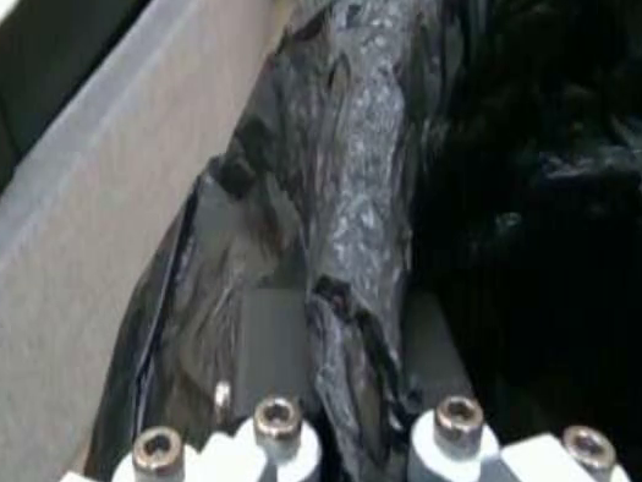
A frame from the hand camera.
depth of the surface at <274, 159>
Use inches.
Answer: That's 5.7 inches.
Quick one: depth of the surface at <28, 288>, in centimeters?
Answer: 43.7 centimeters from the camera.
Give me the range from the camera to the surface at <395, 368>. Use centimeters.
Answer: Roughly 10.2 centimeters from the viewpoint.
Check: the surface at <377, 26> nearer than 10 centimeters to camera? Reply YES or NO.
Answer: NO
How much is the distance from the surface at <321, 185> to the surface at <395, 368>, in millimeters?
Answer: approx 33 millimeters
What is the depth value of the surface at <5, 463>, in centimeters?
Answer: The surface at <5, 463> sits about 42.2 centimeters away.
